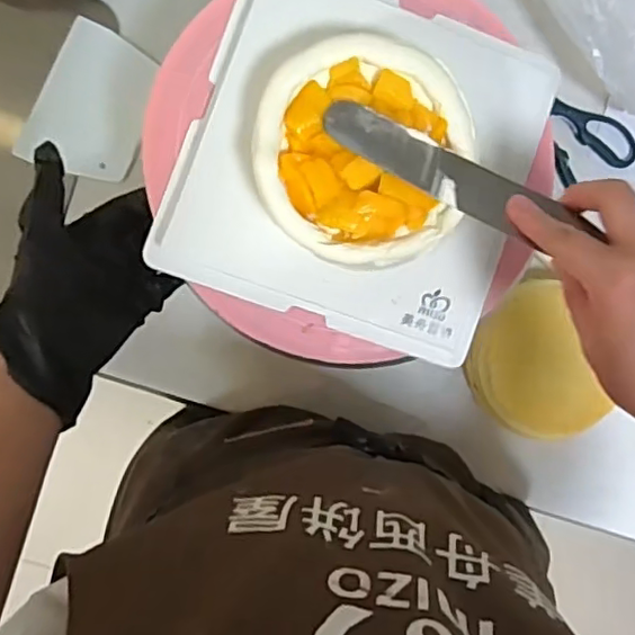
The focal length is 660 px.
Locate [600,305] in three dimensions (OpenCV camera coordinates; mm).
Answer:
(149, -7, 330)

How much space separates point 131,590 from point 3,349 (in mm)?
197

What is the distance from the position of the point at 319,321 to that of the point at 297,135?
137 mm

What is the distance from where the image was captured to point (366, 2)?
447mm

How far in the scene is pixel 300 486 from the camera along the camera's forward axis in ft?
1.276

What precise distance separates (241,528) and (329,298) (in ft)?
0.561

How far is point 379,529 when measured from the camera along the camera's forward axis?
36.7 centimetres

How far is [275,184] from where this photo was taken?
1.342ft

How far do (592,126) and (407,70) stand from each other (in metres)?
0.294

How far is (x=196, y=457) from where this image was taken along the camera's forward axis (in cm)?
54.3

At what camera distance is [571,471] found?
657 millimetres

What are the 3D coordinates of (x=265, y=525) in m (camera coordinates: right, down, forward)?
(-0.023, 0.102, 0.356)

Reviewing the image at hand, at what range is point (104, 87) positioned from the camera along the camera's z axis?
0.590 m

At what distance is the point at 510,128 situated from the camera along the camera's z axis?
0.452 metres

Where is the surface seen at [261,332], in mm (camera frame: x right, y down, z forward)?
(-36, 7, 487)

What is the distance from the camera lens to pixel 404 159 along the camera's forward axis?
0.405 metres

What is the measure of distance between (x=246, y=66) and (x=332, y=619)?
0.334 meters
